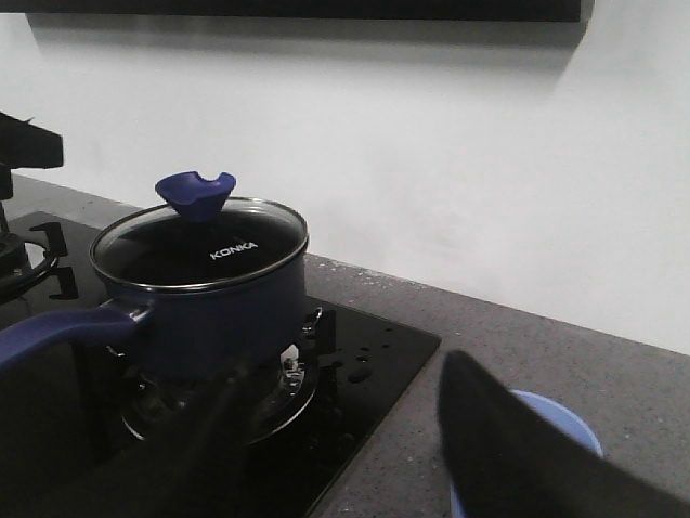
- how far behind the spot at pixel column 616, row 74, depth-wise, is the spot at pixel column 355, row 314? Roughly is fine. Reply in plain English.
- The gap is 12 cm.
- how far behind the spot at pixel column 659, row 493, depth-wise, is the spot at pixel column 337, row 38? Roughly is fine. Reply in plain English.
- The gap is 52 cm.
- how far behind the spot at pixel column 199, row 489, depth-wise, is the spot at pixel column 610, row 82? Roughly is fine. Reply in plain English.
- The gap is 39 cm.
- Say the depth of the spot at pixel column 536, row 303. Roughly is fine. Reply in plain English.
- Roughly 59 cm from the viewpoint.
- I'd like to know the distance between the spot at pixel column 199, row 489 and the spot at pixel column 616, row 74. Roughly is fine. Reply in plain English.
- They're about 50 cm apart.
